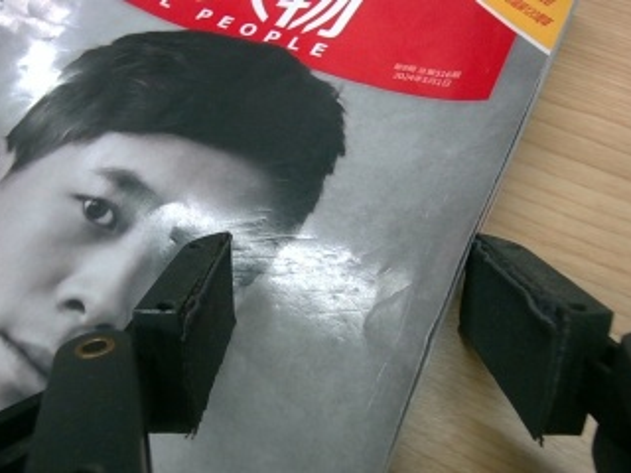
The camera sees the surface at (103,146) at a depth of 12.4cm.
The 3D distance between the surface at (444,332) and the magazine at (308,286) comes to 3.1cm.
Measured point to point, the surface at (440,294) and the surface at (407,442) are 3.4cm apart.
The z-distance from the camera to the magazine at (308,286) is 9.3cm.
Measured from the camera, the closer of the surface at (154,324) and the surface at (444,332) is the surface at (154,324).
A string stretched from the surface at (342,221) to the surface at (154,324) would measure 4.9cm.
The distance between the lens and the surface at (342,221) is 9.8cm.
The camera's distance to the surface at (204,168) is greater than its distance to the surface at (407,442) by 2.1cm.
